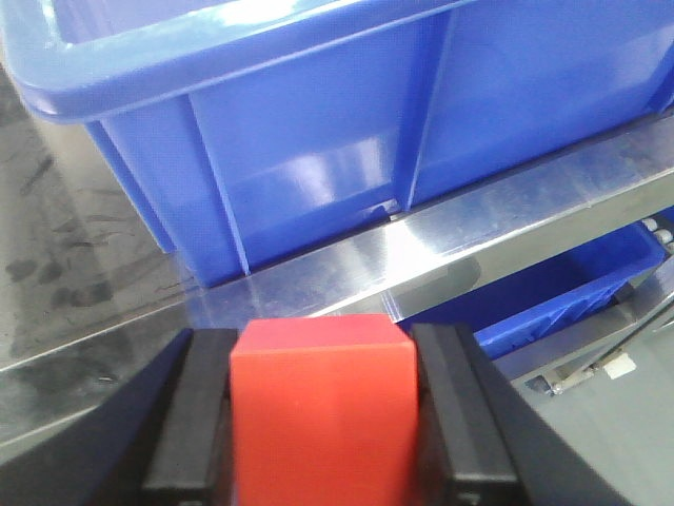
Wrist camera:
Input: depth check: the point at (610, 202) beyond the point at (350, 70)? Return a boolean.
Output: True
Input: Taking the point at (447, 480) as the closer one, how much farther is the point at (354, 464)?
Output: Roughly 2 cm
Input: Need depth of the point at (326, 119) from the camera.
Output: Roughly 22 cm
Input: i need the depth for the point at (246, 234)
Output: Roughly 26 cm
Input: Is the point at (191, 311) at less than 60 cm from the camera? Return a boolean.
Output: True
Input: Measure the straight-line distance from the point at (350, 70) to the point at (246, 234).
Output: Roughly 10 cm
